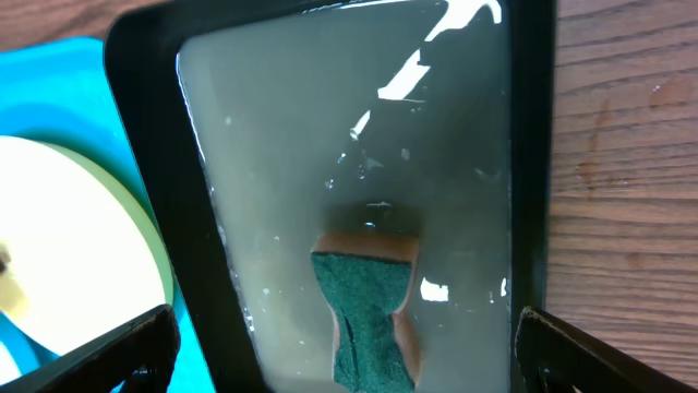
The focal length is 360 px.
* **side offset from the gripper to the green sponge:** 9 millimetres right
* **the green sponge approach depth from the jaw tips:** 74 millimetres
